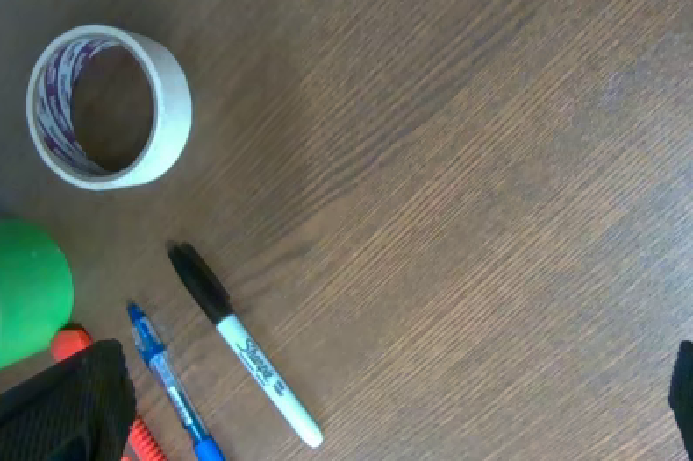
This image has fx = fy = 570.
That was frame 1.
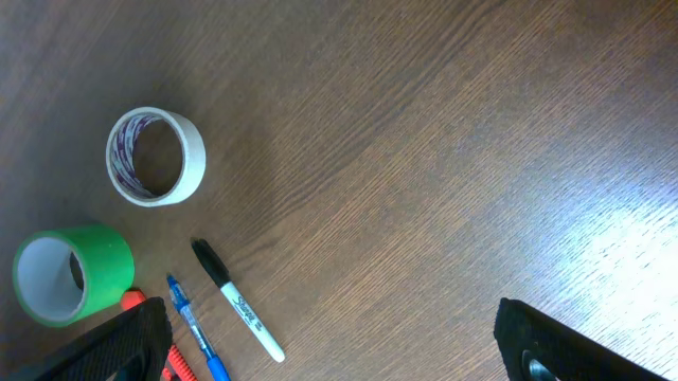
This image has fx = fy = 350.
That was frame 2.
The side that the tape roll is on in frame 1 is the left.
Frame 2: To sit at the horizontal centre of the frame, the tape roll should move right.
